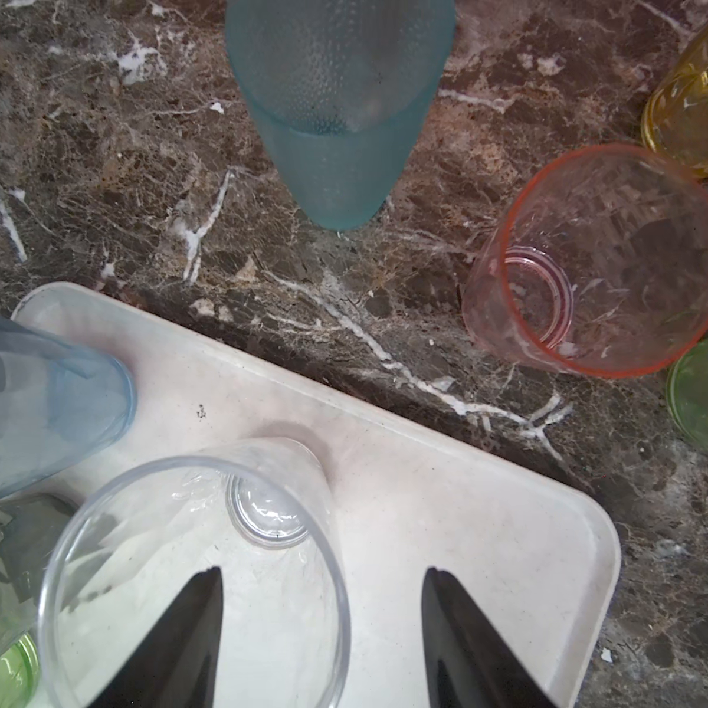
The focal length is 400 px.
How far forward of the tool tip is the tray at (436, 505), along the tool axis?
11.4 centimetres
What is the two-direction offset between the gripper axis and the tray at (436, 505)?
7.2 centimetres right, 8.8 centimetres down
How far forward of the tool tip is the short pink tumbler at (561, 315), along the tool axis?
16.2 centimetres
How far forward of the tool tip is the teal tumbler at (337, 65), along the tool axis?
10.3 centimetres
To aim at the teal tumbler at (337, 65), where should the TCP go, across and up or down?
0.9 centimetres right, 11.2 centimetres up
